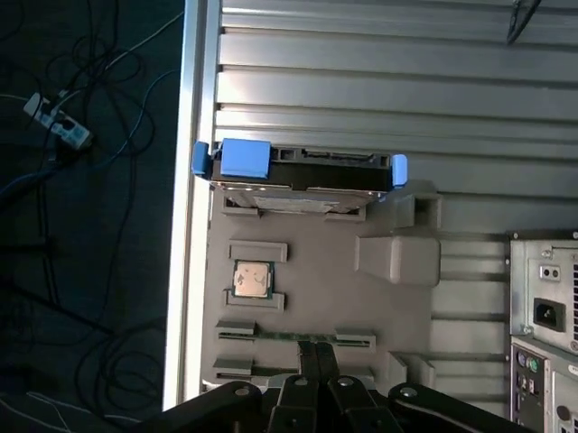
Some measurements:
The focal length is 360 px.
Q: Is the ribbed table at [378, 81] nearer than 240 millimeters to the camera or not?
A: no
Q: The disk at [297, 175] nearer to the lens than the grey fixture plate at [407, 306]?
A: yes
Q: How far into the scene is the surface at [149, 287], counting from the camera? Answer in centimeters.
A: Somewhere near 115.7 centimeters.
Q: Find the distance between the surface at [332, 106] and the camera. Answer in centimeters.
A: Roughly 35.8 centimeters.
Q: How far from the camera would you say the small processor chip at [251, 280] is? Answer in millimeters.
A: It's about 334 millimeters away.
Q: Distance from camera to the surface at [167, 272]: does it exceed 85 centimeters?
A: yes
